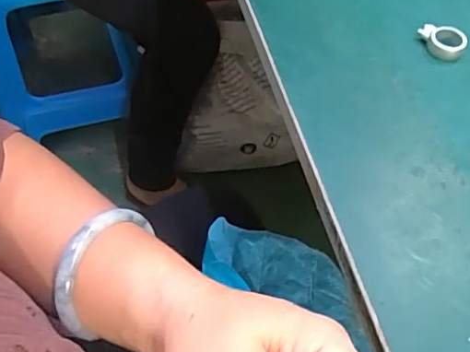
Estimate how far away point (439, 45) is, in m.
0.370
